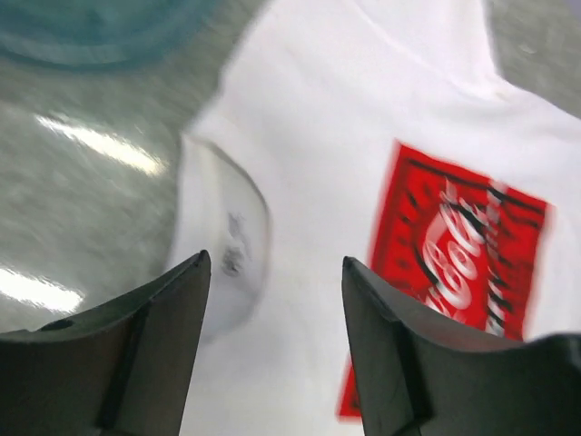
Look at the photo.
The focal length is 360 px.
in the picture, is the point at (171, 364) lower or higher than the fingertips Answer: Lower
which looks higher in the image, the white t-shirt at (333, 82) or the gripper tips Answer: The white t-shirt at (333, 82)
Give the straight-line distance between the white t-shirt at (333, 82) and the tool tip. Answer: About 20.0 centimetres
